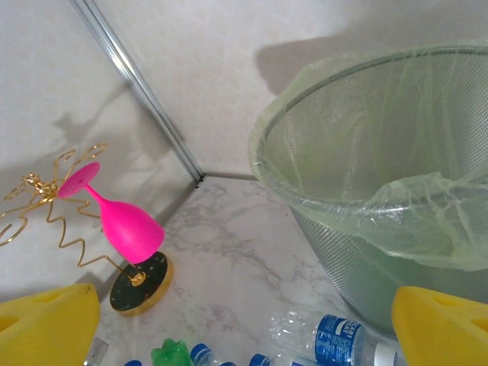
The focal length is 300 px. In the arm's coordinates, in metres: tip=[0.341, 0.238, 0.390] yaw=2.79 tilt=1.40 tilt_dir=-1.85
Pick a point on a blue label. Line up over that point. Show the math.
Blue label: at (336, 332)
Where the gripper would land: below the picture
Gap right in the picture ≈ -0.010 m
Gap up in the picture ≈ 0.142 m
Picture right, in the arm's axes = (cos(yaw), sin(yaw)) = (cos(2.79), sin(2.79)) = (-0.939, 0.344)
Picture up, in the arm's axes = (-sin(yaw), cos(yaw)) = (-0.344, -0.939)
Move = gap right × picture right + gap up × picture up = -0.010 × (-0.939, 0.344) + 0.142 × (-0.344, -0.939) = (-0.039, -0.137) m
New position = tip + move = (0.341, 0.238) + (-0.039, -0.137) = (0.302, 0.101) m
Length of the move = √((-0.039)² + (-0.137)²) = 0.142 m
Lined up already (within 0.02 m)? 0.142 ≥ 0.02, so no
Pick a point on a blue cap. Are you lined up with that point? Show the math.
Blue cap: at (200, 350)
Where the gripper would land: below the picture
Gap right in the picture ≈ -0.224 m
Gap up in the picture ≈ 0.175 m
Picture right, in the arm's axes = (cos(yaw), sin(yaw)) = (cos(2.79), sin(2.79)) = (-0.939, 0.344)
Picture up, in the arm's axes = (-sin(yaw), cos(yaw)) = (-0.344, -0.939)
Move = gap right × picture right + gap up × picture up = -0.224 × (-0.939, 0.344) + 0.175 × (-0.344, -0.939) = (0.150, -0.241) m
New position = tip + move = (0.341, 0.238) + (0.150, -0.241) = (0.491, -0.003) m
Length of the move = √(0.150² + (-0.241)²) = 0.284 m
Lined up (within 0.02 m)? 0.284 ≥ 0.02, so no
